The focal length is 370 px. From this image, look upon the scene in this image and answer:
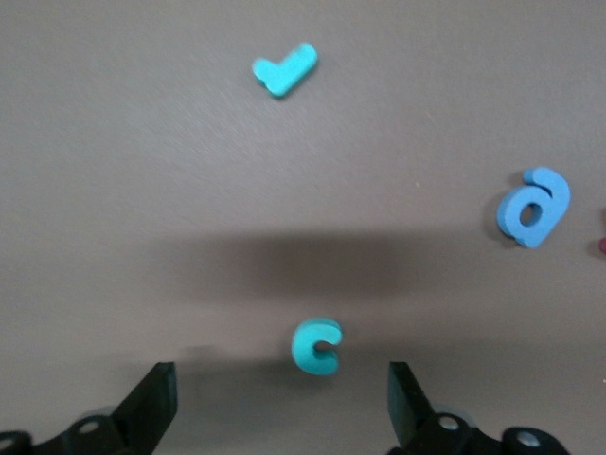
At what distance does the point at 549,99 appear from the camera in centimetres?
16.3

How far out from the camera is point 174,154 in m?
0.16

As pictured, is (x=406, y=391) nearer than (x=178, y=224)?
Yes

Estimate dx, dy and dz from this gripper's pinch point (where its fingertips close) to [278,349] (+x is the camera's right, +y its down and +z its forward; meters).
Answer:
(-0.002, -0.007, 0.009)

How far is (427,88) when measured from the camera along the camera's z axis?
0.528 feet

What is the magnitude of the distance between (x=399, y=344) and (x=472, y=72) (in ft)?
0.42

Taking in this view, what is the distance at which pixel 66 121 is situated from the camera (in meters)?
0.16

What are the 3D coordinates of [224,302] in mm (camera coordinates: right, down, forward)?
(-38, 33, 170)

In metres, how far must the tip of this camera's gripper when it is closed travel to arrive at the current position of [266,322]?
0.02

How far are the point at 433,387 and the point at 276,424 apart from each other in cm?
7.9

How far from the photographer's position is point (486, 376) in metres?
0.18

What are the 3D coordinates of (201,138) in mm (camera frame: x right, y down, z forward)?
(-46, -41, 161)

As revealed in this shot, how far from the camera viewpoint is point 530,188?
0.16 m

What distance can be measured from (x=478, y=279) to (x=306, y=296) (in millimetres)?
82

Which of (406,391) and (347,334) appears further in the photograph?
(347,334)

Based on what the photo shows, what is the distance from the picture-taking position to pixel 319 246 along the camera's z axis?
168 mm

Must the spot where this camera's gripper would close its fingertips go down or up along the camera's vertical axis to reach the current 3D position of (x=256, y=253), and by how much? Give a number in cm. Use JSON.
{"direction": "up", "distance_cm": 5.2}

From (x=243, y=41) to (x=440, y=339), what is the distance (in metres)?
0.16

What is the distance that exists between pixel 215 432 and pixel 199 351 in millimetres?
42

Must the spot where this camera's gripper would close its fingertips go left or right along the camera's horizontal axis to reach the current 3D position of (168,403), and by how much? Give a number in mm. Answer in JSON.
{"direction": "left", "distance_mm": 43}

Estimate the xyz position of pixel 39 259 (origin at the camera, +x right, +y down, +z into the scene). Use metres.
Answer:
(-0.121, 0.013, 0.165)

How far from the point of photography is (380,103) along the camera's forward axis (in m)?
0.16

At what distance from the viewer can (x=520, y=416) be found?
0.596 feet

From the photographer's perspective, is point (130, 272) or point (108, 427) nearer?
point (108, 427)

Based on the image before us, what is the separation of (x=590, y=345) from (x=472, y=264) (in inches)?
2.90
